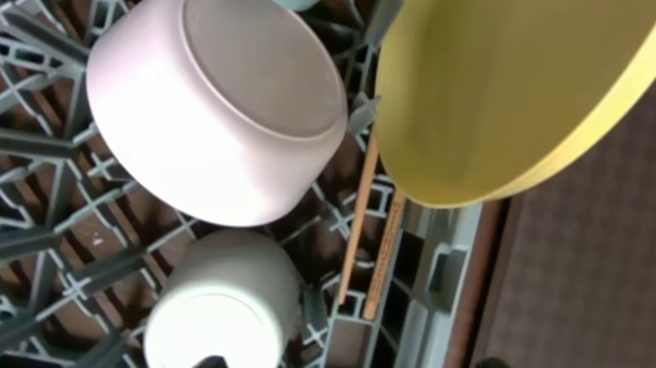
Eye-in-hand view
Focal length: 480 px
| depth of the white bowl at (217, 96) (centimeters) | 17.6 |
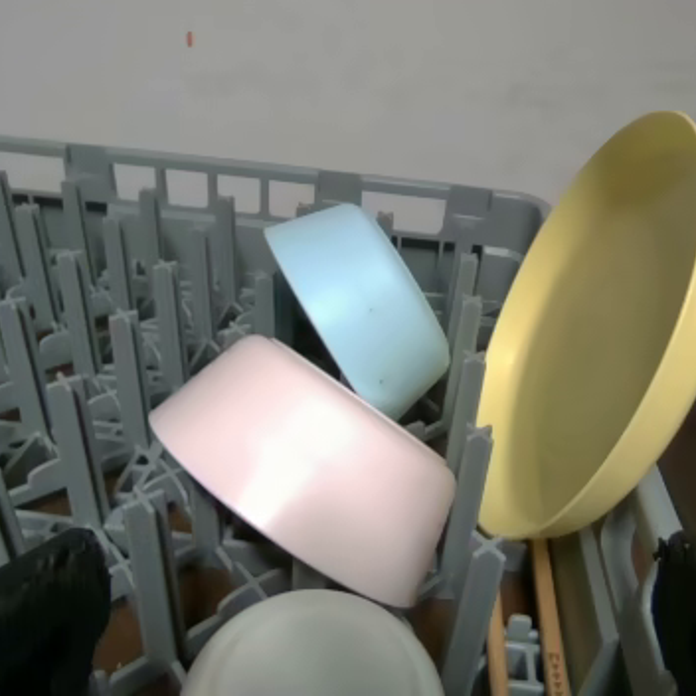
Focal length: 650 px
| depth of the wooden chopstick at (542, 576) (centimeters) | 27.0 |
